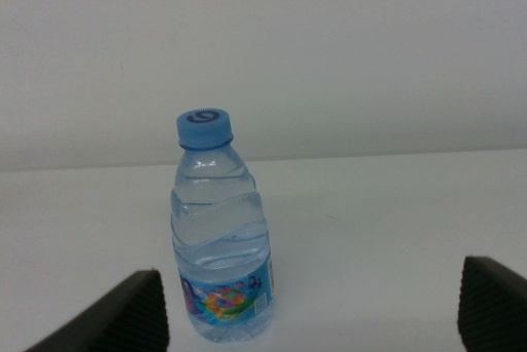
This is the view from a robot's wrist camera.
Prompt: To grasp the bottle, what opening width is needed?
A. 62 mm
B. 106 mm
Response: A.

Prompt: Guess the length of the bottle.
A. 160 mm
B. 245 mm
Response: A.

